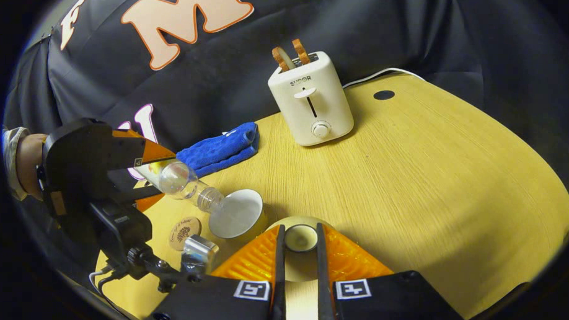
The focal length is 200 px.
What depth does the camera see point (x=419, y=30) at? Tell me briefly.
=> Estimated at 37.2cm.
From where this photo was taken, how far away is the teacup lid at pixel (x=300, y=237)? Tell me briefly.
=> It's about 13.5cm away.
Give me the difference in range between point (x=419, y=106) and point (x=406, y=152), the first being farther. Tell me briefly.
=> Just about 7.1cm.
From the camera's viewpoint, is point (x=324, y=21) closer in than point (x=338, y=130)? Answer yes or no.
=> no
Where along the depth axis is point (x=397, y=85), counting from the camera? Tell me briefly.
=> Depth: 44.9cm.
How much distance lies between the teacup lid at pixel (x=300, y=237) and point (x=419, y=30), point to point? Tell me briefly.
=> My estimate is 68.3cm.
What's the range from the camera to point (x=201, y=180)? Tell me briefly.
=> Somewhere near 49.5cm.
